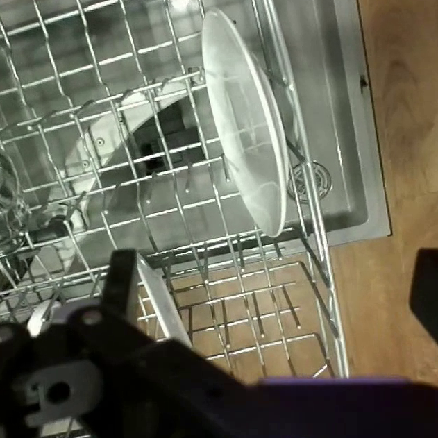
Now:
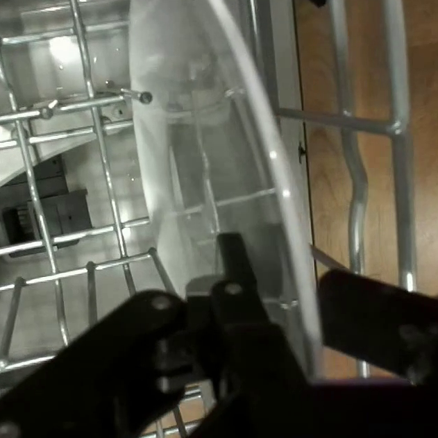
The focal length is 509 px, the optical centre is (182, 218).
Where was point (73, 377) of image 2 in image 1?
on the gripper
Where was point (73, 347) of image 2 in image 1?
on the gripper
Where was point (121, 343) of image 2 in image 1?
on the gripper
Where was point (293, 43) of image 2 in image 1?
out of view
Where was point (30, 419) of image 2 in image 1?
on the gripper
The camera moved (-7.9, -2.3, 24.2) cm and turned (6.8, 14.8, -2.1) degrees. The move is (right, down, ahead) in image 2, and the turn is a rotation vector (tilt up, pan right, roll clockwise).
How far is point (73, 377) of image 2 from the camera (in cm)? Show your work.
Match in image 1: it moves with the camera, so can't triangulate
Estimated depth ≈ 9.4 cm
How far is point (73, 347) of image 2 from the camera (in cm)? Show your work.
Match in image 1: it moves with the camera, so can't triangulate
Estimated depth ≈ 10.4 cm
